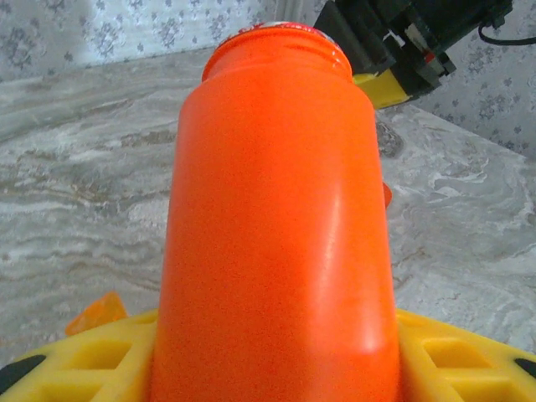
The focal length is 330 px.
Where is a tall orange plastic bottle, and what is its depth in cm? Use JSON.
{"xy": [278, 299], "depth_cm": 5.4}
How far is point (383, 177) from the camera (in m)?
0.408
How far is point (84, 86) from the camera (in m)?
0.442
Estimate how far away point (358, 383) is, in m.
0.054
